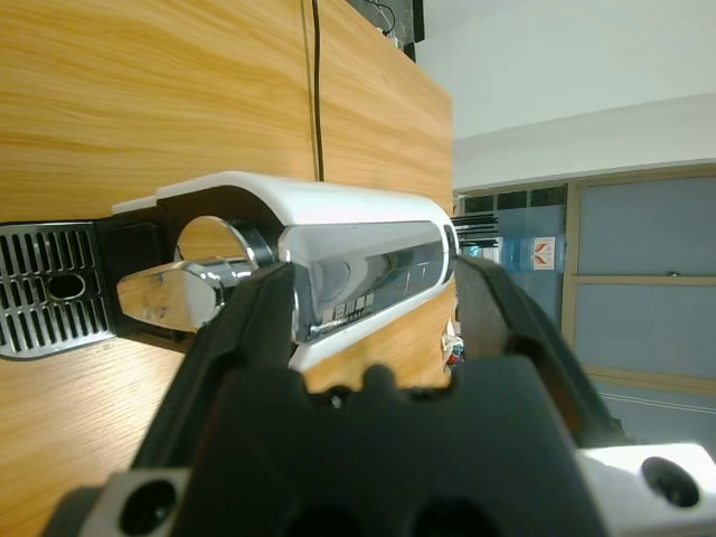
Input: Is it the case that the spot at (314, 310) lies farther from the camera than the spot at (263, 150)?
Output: No.
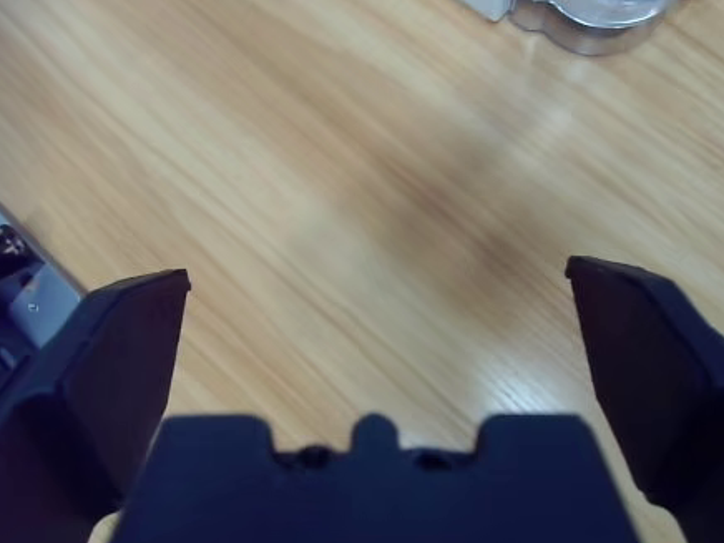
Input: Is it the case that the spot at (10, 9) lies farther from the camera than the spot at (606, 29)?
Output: Yes.
